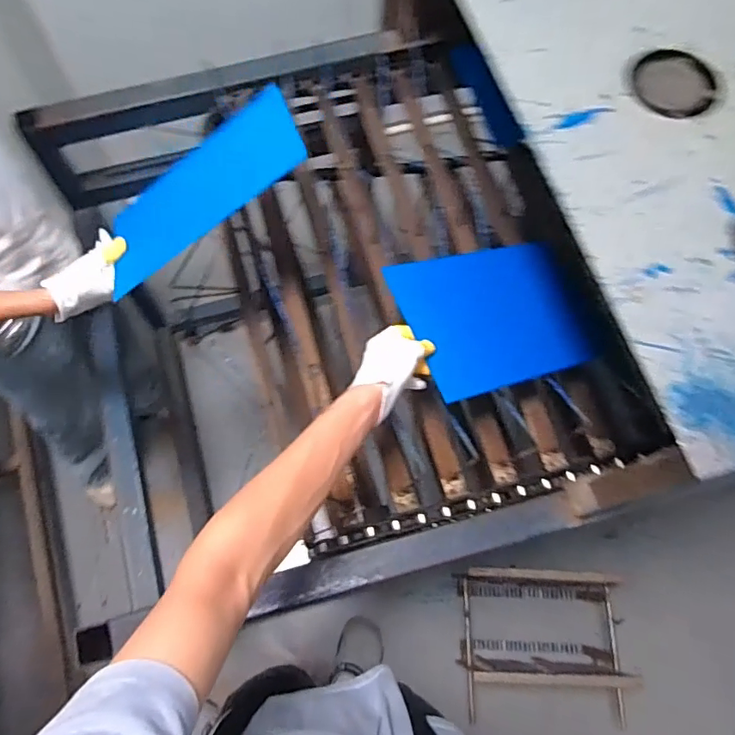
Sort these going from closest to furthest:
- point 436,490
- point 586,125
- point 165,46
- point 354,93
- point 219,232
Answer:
point 586,125, point 436,490, point 219,232, point 354,93, point 165,46

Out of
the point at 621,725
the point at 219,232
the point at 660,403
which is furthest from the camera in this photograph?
the point at 621,725

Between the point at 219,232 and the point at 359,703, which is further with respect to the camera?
the point at 219,232

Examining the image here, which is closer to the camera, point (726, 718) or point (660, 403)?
point (660, 403)

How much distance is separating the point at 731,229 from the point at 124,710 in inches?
27.14

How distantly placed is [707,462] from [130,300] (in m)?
1.36

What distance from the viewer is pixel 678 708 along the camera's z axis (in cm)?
145.7

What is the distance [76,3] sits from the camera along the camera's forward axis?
162.0 centimetres

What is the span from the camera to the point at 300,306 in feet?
2.65

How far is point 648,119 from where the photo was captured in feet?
2.13

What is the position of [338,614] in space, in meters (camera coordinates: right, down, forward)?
(-0.088, 0.714, 1.421)

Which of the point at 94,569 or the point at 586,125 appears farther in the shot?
the point at 94,569

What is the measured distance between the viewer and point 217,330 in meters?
1.65

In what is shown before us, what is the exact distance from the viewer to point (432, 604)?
147.7 centimetres

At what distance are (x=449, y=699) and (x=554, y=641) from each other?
0.34 m

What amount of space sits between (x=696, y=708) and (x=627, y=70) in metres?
1.65

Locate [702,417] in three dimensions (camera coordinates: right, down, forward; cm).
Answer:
(30.6, 5.0, 50.9)

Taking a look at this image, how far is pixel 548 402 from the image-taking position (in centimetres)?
80.6

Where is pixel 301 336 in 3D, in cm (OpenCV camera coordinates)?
(-10.3, -4.2, 78.2)

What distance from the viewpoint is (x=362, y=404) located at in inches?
21.40

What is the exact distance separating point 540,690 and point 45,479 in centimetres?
152.7

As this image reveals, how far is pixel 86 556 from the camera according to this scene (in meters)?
1.41

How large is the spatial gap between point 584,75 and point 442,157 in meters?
0.34
